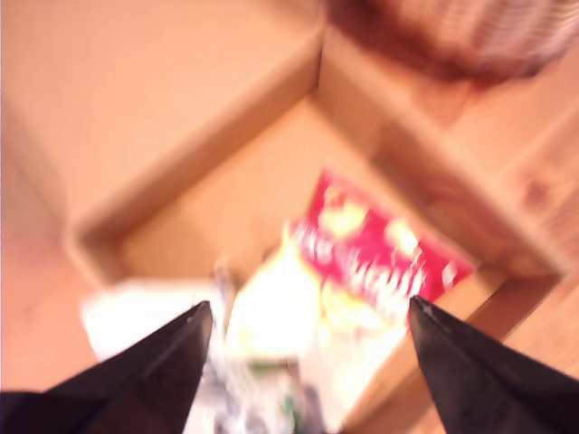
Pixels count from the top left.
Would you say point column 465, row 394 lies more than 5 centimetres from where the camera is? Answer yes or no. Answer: Yes
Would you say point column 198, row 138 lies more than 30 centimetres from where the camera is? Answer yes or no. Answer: No
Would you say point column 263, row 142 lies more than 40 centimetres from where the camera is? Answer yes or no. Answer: No
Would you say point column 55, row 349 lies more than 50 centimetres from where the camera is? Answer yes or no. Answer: No
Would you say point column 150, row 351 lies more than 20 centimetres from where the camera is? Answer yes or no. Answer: No
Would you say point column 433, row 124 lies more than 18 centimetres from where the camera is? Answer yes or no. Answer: Yes
